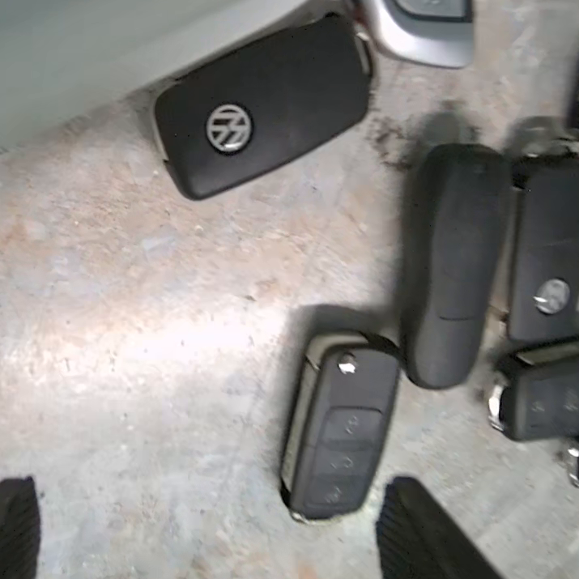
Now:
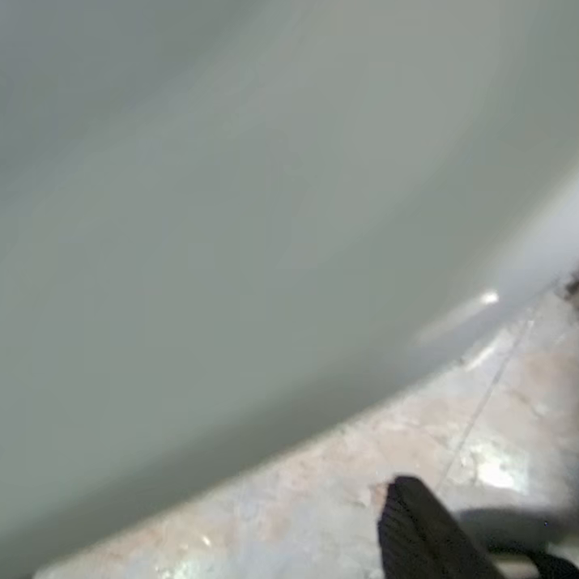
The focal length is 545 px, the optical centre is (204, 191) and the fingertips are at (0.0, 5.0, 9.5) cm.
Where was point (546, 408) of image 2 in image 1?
[366, 226]
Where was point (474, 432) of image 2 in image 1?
[323, 243]
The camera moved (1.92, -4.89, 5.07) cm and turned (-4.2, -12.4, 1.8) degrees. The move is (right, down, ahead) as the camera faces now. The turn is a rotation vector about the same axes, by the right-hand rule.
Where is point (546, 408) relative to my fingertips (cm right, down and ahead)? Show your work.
Match in image 1: (366, 226)
Lens distortion: small
Without the rotation = (366, 226) rotated by (4.2, 12.4, -1.8) degrees = (506, 180)
Disparity in y = 180 - 408 = -228 px
Pixels from centre = 180 - 191 = -11 px
Depth = (focal length · move down - pixels from centre · move ahead) / disparity = (545 · (-4.89) - (-11) · 5.07) / (-228) = (-2665.05 - (-55.77)) / (-228) = -2609.28 / (-228) = 11.4 cm
Right of the camera ≈ 7.2 cm
Down from the camera ≈ 4.3 cm
Offset = (right, down, depth) - fingertips = (7.2, 4.3, 11.4) - (0.0, 5.0, 9.5) = (7.2, -0.7, 1.9) cm
Would the fingertips close on that exact spot? no
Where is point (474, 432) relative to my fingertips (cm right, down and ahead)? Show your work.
Match in image 1: (323, 243)
Lens distortion: small
Without the rotation = (323, 243) rotated by (4.2, 12.4, -1.8) degrees = (455, 199)
Disparity in y = 199 - 432 = -233 px
Pixels from centre = 199 - 191 = 8 px
Depth = (focal length · move down - pixels from centre · move ahead) / disparity = (545 · (-4.89) - 8 · 5.07) / (-233) = (-2665.05 - 40.56) / (-233) = -2705.61 / (-233) = 11.6 cm
Right of the camera ≈ 5.8 cm
Down from the camera ≈ 4.8 cm
Offset = (right, down, depth) - fingertips = (5.8, 4.8, 11.6) - (0.0, 5.0, 9.5) = (5.8, -0.2, 2.1) cm
Would the fingertips close on that exact spot? no
